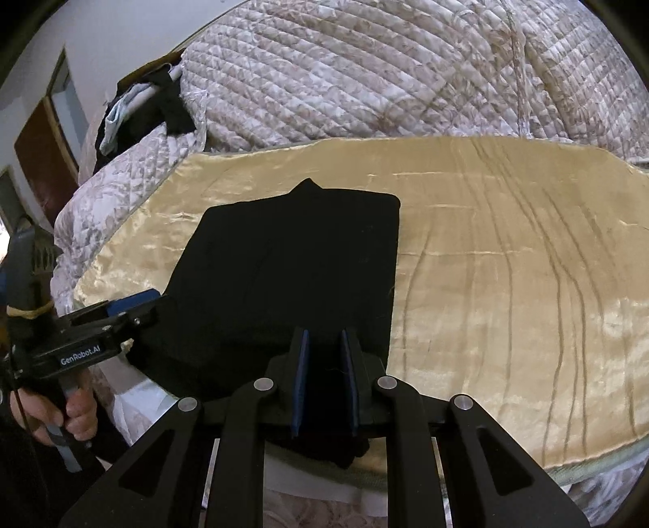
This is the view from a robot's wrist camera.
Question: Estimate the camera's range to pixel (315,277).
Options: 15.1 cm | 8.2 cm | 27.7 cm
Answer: 15.1 cm

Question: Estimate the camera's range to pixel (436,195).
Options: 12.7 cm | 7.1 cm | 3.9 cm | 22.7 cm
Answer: 22.7 cm

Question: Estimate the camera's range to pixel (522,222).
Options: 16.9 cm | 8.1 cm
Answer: 16.9 cm

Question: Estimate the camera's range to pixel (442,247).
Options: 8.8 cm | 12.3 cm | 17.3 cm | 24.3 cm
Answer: 17.3 cm

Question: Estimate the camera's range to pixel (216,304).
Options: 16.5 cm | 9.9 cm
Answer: 16.5 cm

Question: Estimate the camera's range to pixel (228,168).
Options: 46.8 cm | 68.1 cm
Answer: 46.8 cm

